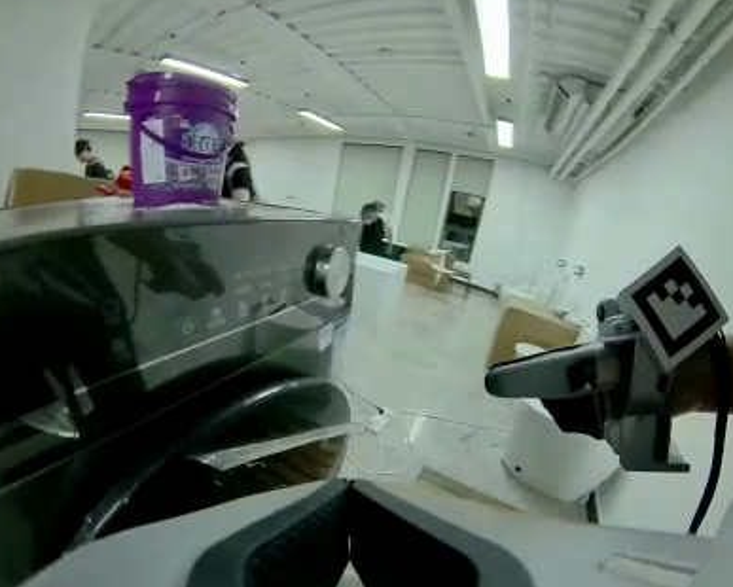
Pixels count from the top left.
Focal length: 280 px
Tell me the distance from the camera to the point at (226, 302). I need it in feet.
0.7
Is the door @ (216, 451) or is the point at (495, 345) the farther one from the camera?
point at (495, 345)
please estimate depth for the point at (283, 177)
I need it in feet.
19.4
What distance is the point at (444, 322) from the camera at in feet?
11.3
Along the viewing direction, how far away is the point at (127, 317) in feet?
0.5
